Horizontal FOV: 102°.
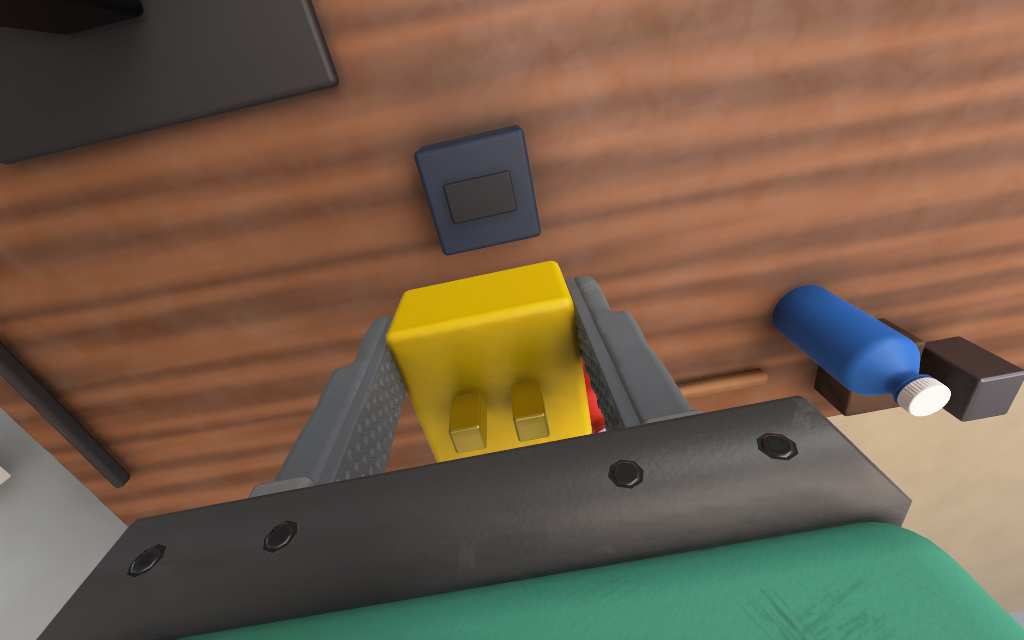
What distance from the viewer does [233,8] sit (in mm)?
264

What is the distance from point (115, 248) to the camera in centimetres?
34.6

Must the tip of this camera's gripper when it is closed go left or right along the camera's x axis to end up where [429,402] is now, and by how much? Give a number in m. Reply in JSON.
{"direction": "left", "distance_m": 0.019}

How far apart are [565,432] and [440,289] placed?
6.9 cm

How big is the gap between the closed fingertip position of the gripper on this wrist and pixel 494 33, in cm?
24.1

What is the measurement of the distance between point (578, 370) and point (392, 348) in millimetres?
60

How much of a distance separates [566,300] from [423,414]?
0.063 metres

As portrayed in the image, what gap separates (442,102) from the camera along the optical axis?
0.307 meters

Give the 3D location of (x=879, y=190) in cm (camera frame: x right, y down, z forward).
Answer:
(31.7, -11.2, 35.7)

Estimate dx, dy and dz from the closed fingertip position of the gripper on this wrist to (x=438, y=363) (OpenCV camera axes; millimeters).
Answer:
(-14, 14, -20)

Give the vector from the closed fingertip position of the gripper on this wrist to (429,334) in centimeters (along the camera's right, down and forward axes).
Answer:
(-1.6, 0.4, -2.5)

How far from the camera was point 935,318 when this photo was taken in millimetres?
426

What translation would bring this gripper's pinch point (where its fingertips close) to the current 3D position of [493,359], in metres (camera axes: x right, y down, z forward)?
(0.003, 0.013, -0.020)

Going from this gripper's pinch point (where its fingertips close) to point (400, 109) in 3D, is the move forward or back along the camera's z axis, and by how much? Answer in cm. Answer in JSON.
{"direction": "forward", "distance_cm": 15.5}

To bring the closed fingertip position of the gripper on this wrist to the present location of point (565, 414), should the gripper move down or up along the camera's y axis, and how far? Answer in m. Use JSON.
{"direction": "down", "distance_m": 0.033}

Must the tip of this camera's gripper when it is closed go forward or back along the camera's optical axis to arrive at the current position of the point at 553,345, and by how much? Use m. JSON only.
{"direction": "back", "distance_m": 0.021}

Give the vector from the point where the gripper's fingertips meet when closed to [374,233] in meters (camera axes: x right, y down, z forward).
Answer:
(-0.108, -0.074, 0.199)

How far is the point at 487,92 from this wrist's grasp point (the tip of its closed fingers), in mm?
227

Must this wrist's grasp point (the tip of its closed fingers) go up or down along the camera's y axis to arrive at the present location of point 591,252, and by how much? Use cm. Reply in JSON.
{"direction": "up", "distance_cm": 6.1}

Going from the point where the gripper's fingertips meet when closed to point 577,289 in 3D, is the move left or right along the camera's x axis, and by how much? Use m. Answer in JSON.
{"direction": "right", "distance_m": 0.031}
